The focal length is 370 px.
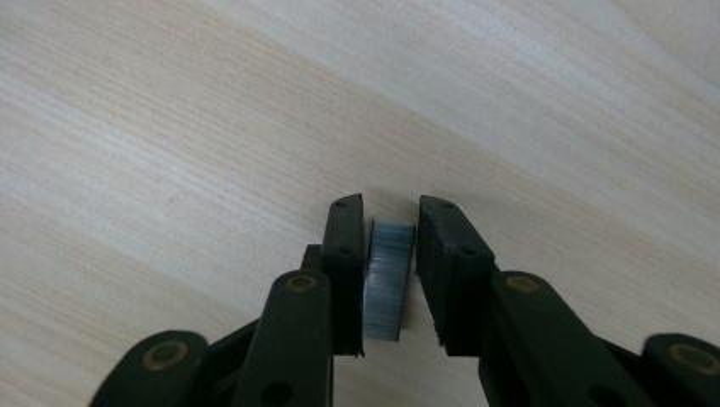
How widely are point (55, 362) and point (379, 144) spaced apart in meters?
0.130

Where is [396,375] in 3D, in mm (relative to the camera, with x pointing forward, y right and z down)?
(118, 12, 56)

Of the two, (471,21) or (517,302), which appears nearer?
(517,302)

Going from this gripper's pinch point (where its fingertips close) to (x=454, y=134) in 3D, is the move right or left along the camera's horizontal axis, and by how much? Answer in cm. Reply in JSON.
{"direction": "right", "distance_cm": 1.9}

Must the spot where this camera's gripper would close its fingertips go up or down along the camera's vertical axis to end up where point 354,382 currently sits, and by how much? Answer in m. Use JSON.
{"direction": "down", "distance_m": 0.052}

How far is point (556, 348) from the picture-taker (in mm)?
53

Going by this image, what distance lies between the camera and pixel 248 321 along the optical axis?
0.387ft

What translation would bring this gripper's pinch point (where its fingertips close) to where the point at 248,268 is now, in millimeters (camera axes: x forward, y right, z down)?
(4, -44, 14)

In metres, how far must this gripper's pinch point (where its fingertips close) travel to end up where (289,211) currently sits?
0.031

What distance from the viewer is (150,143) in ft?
0.369

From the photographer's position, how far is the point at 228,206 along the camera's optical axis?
0.114m

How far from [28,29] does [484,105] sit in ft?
0.452

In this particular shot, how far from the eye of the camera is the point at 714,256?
10.9 centimetres

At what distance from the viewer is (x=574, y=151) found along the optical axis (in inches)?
4.23

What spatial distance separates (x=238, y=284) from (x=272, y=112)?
0.179ft

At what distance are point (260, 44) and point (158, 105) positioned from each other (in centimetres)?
3.6

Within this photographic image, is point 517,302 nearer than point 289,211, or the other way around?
point 517,302

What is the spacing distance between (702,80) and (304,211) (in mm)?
120

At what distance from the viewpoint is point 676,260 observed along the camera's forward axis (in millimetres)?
110

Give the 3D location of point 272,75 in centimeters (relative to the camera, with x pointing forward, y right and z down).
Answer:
(10.9, -2.6, -3.8)

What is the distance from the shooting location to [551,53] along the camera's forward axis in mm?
105

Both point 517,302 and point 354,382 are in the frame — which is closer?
point 517,302

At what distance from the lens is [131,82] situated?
11.1 cm

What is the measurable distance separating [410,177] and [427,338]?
0.051 m

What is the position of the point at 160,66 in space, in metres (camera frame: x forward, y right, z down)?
(0.110, -0.060, -0.041)
